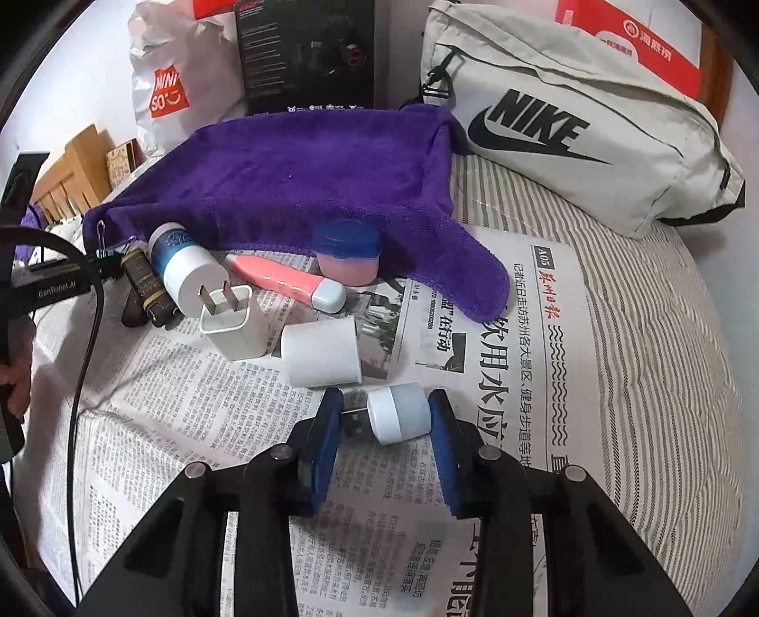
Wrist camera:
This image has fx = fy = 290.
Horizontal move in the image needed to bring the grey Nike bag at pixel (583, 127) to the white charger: left.
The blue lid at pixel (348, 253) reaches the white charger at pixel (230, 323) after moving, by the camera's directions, 5.2 cm left, 3.5 cm down and 2.4 cm back.
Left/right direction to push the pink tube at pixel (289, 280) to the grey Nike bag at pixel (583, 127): right.
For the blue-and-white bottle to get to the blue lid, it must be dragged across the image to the right.
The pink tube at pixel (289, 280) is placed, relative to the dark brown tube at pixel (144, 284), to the right in this shot.
